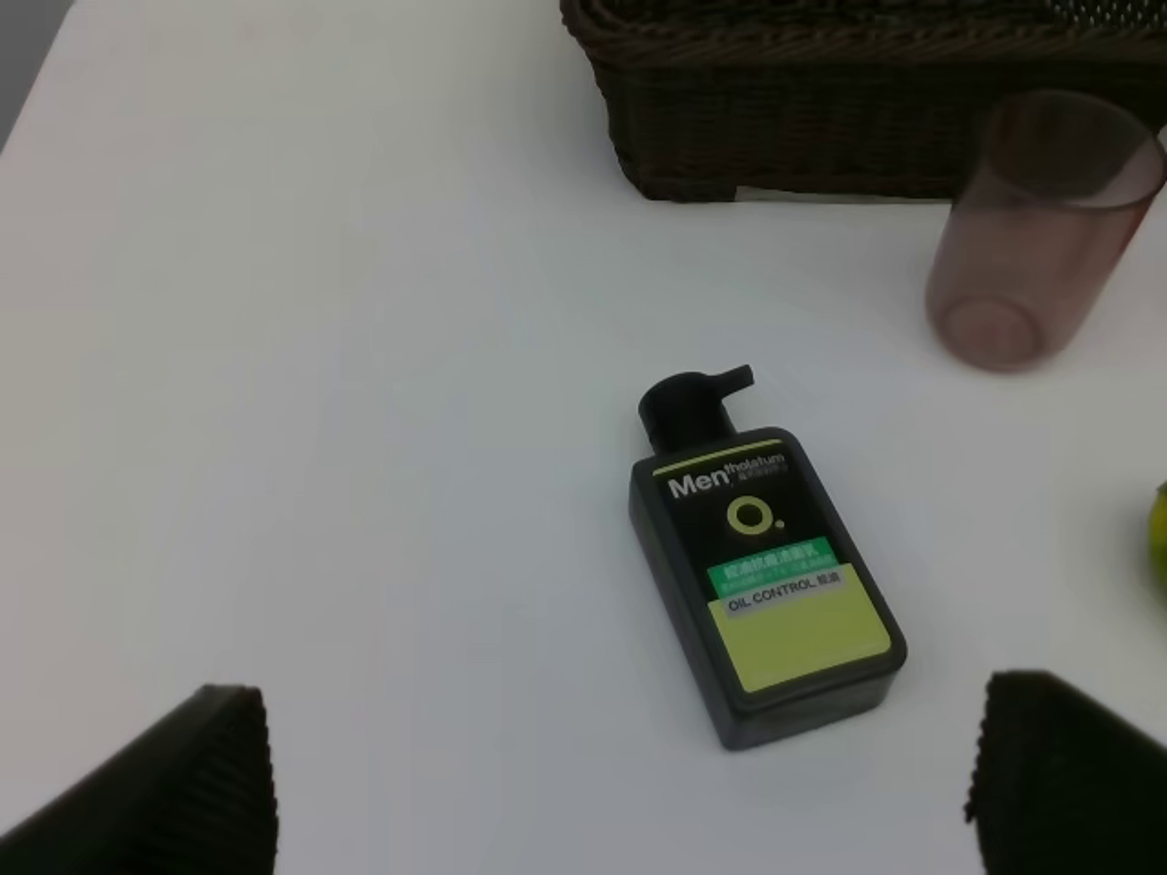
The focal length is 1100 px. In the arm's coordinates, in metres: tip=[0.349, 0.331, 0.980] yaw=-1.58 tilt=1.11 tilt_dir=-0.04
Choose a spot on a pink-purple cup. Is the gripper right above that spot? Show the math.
Pink-purple cup: pixel (1038, 226)
Spot straight below the gripper: below the image
Gap right in the image ≈ 0.169 m
Gap up in the image ≈ 0.262 m
Image right, in the arm's axes = (cos(yaw), sin(yaw)) = (cos(-1.58), sin(-1.58)) = (-0.009, -1.000)
Image up, in the arm's axes = (-sin(yaw), cos(yaw)) = (1.000, -0.009)
Move = gap right × image right + gap up × image up = 0.169 × (-0.009, -1.000) + 0.262 × (1.000, -0.009) = (0.260, -0.171) m
New position = tip + move = (0.349, 0.331) + (0.260, -0.171) = (0.609, 0.160) m
Distance to move = √(0.260² + (-0.171)²) = 0.311 m
Lined up (within 0.02 m)? 0.311 ≥ 0.02, so no
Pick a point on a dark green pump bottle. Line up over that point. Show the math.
Dark green pump bottle: pixel (766, 575)
Spot straight below the gripper: below the image
Gap right in the image ≈ 0.069 m
Gap up in the image ≈ 0.152 m
Image right, in the arm's axes = (cos(yaw), sin(yaw)) = (cos(-1.58), sin(-1.58)) = (-0.009, -1.000)
Image up, in the arm's axes = (-sin(yaw), cos(yaw)) = (1.000, -0.009)
Move = gap right × image right + gap up × image up = 0.069 × (-0.009, -1.000) + 0.152 × (1.000, -0.009) = (0.151, -0.070) m
New position = tip + move = (0.349, 0.331) + (0.151, -0.070) = (0.500, 0.261) m
Distance to move = √(0.151² + (-0.070)²) = 0.166 m
Lined up already (within 0.02 m)? 0.166 ≥ 0.02, so no
